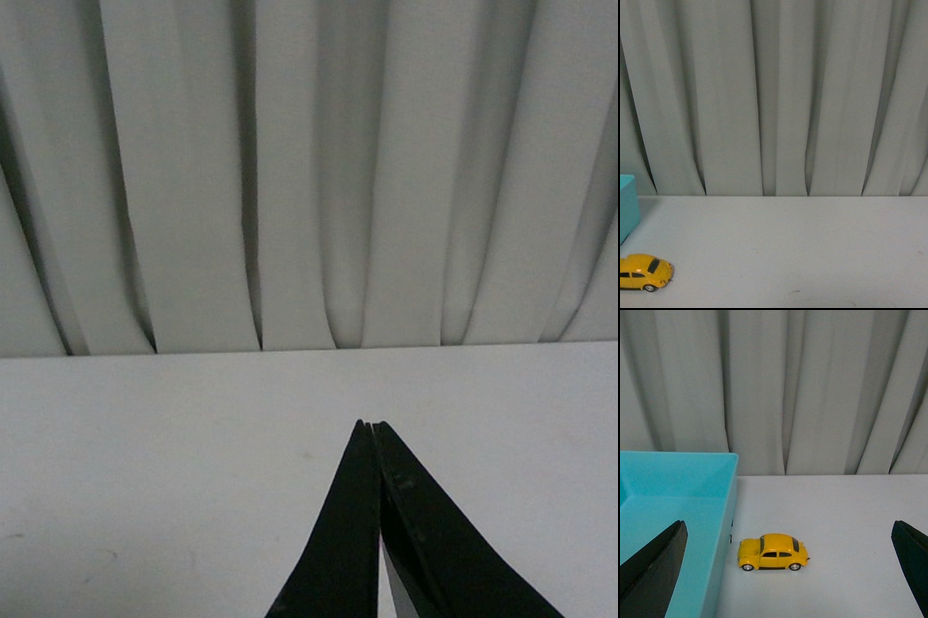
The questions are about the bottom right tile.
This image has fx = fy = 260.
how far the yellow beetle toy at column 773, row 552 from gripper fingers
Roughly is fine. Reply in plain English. The distance from the fingertips to the yellow beetle toy at column 773, row 552 is 27 centimeters.
